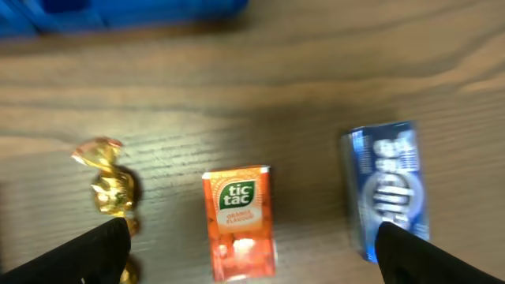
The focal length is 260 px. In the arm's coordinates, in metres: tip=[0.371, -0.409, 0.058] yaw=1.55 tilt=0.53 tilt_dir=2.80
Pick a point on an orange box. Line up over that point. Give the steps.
Orange box: pixel (238, 221)
Spot straight below the gripper: (237, 209)
Gap right in the picture ~ 0.000 m
Gap up in the picture ~ -0.007 m
Picture right, in the arm's axes = (cos(yaw), sin(yaw)) = (cos(1.55), sin(1.55)) = (0.021, 1.000)
Picture up, in the arm's axes = (-sin(yaw), cos(yaw)) = (-1.000, 0.021)
Move = gap right * picture right + gap up * picture up = 0.000 * (0.021, 1.000) + (-0.007) * (-1.000, 0.021) = (0.007, 0.000) m
Goal = tip + move = (0.371, -0.409) + (0.007, 0.000) = (0.378, -0.409) m
Distance to move = sqrt(0.007**2 + 0.000**2) = 0.007 m
Lined up to begin with (within 0.02 m)? 0.007 < 0.02, so yes
